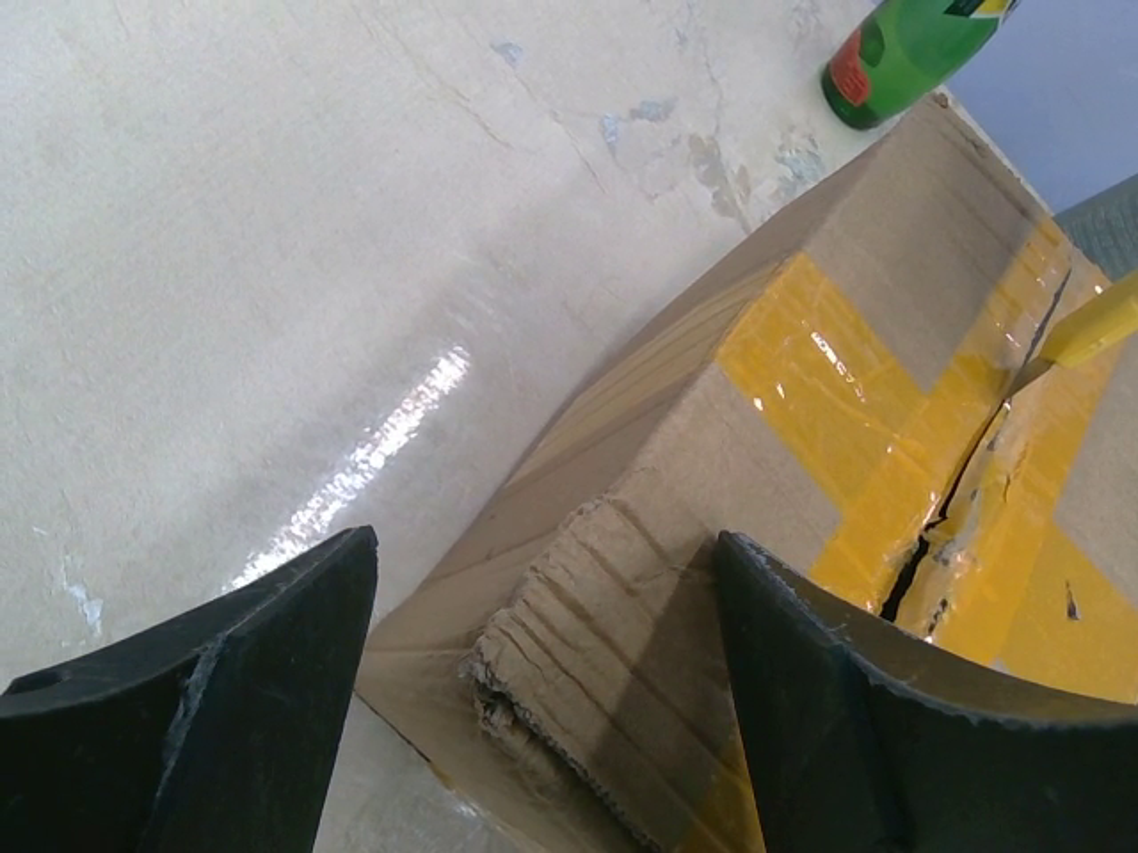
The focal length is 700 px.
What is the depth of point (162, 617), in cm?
24.8
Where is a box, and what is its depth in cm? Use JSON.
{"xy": [804, 407], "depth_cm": 16.7}
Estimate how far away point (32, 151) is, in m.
0.268
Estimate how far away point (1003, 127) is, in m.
0.626
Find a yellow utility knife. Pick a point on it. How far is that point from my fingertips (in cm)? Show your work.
Where the fingertips would meet: pixel (542, 546), depth: about 14.8 cm
Yellow utility knife: pixel (1105, 320), depth: about 18.4 cm
Forward = object depth - fingertip depth = 18.4 - 14.8 = 3.6 cm
Right of the fingertips: about 14.9 cm
Down from the fingertips: about -5.4 cm
Straight-line distance = sqrt(forward^2 + right^2 + down^2) = sqrt(3.6^2 + 14.9^2 + (-5.4)^2) = 16.3 cm
